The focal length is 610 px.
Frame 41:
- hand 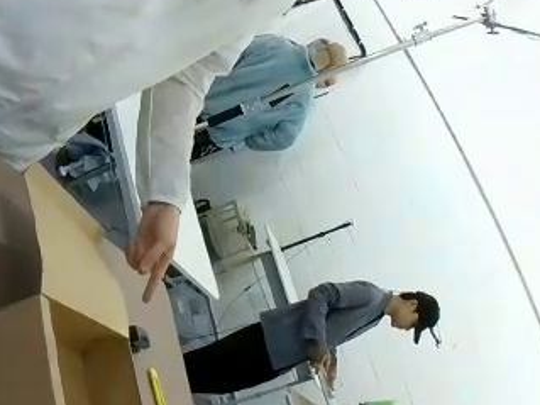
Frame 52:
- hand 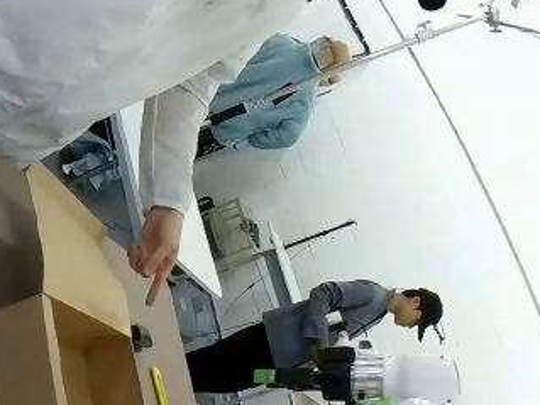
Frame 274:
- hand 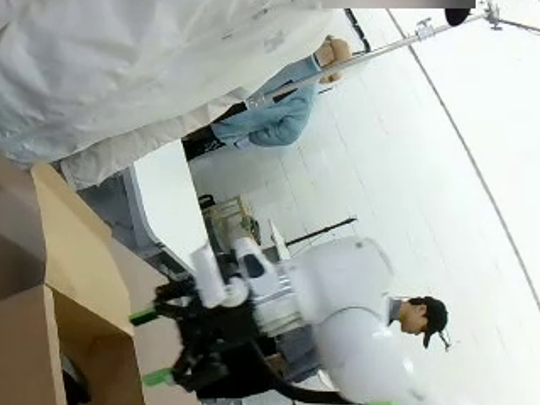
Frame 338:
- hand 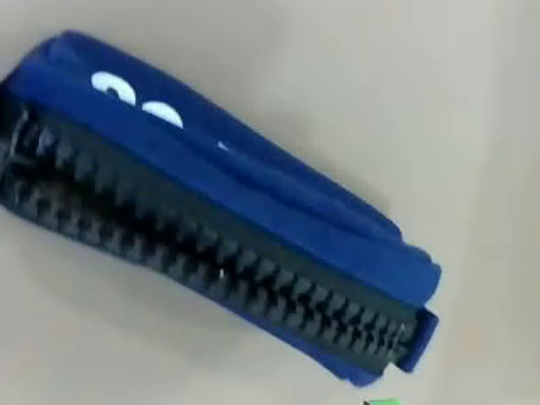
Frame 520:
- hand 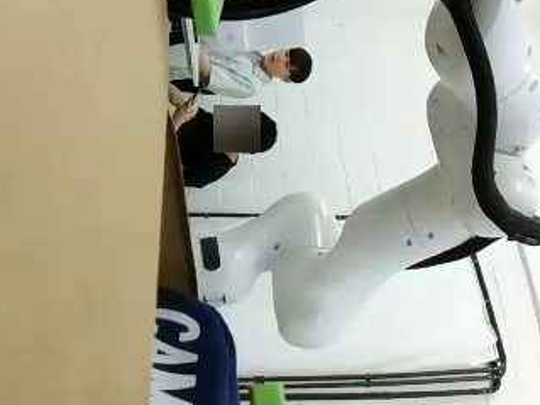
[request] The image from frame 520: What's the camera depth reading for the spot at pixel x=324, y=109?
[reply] Roughly 3.63 m
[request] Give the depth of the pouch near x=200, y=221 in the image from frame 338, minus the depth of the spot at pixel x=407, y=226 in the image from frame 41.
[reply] -4.39 m
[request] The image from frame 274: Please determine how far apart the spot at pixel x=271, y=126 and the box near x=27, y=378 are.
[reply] Roughly 2.55 m
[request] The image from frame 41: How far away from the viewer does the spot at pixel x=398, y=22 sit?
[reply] Roughly 4.83 m
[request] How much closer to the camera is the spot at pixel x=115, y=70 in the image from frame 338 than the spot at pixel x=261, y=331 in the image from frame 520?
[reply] 2.53 m
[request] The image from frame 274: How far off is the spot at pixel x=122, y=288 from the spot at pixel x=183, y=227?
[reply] Roughly 0.82 m
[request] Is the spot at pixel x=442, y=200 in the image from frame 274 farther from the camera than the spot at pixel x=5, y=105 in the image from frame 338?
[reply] Yes
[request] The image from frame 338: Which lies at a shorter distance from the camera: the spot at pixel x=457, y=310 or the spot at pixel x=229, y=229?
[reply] The spot at pixel x=229, y=229
